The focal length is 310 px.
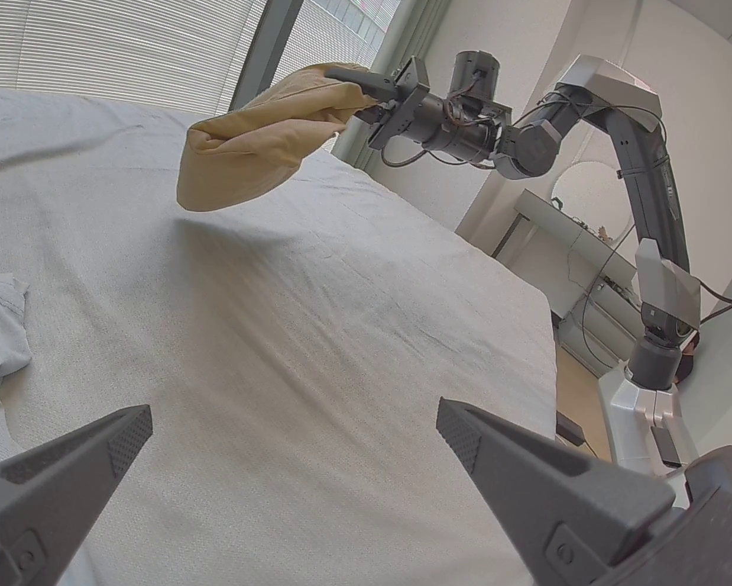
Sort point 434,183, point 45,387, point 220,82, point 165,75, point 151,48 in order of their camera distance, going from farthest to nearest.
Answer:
point 434,183, point 220,82, point 165,75, point 151,48, point 45,387

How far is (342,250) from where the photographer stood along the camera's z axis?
0.546 m

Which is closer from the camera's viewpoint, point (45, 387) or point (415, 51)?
point (45, 387)

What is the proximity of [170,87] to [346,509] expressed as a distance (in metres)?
1.433

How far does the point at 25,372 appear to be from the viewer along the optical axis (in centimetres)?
12.9

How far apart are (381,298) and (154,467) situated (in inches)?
14.95

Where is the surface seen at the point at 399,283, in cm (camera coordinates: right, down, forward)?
(6.0, -1.6, 55.8)

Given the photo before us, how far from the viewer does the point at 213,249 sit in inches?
14.17

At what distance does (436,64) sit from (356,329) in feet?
7.028

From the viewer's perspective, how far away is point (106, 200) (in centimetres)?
30.3

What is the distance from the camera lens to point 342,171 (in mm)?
1165

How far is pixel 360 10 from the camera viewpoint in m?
1.308

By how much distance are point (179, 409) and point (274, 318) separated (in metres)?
0.151

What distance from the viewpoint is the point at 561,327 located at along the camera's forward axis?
2473 millimetres

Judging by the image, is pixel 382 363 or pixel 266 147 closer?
pixel 266 147

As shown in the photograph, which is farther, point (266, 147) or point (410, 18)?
point (410, 18)

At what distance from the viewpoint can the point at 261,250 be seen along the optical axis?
416 mm

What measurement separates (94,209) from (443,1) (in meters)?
2.383

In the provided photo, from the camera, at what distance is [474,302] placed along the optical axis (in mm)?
674

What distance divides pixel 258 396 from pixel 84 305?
17.7 cm

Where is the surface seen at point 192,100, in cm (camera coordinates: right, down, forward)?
(-72.2, -84.1, 102.3)

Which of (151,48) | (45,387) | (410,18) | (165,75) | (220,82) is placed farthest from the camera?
(410,18)

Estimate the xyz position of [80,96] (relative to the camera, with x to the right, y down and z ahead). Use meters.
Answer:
(-0.862, -0.610, 0.556)
